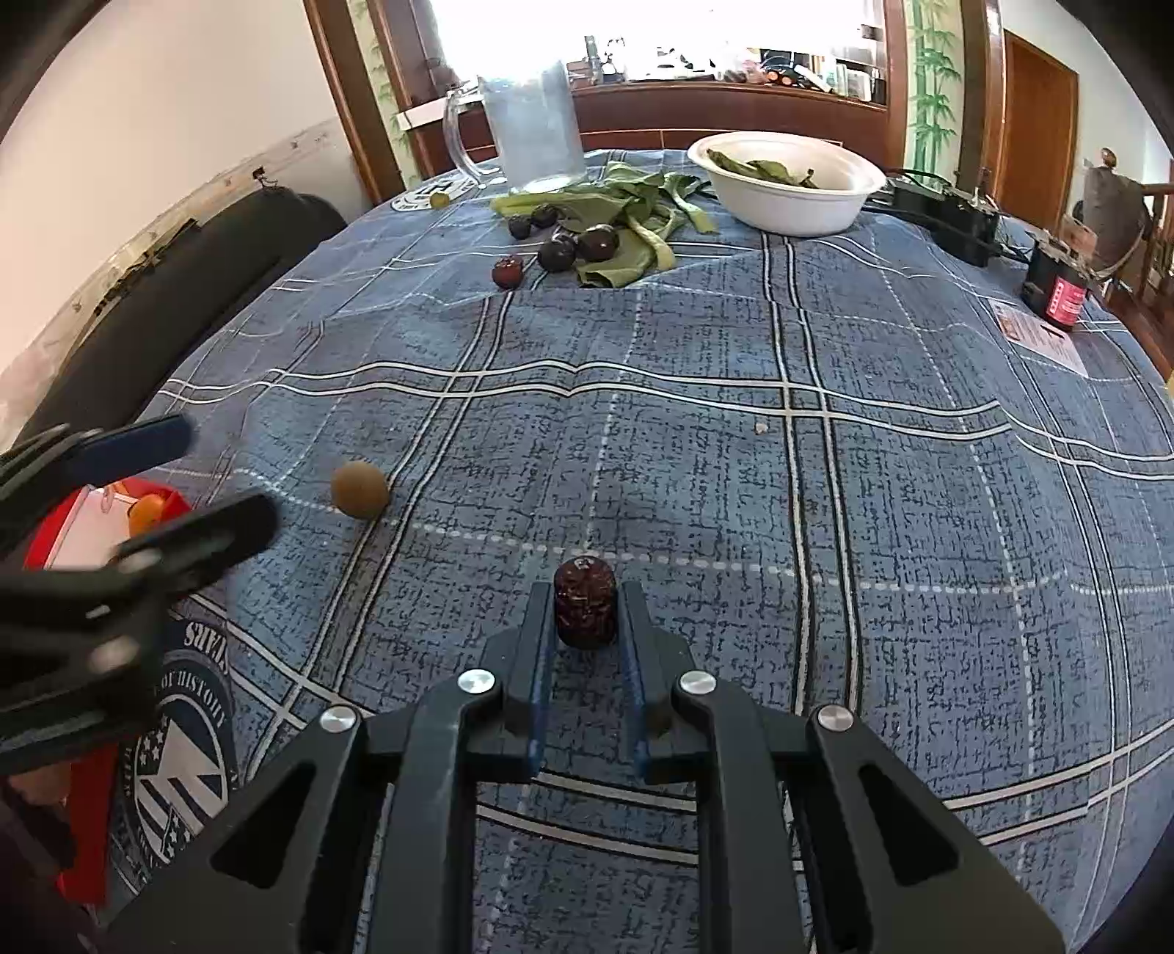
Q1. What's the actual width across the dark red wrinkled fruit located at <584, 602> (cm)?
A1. 1.7 centimeters

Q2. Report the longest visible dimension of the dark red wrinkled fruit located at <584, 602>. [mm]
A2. 26 millimeters

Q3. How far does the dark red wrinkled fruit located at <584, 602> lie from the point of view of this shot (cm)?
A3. 11.5 centimeters

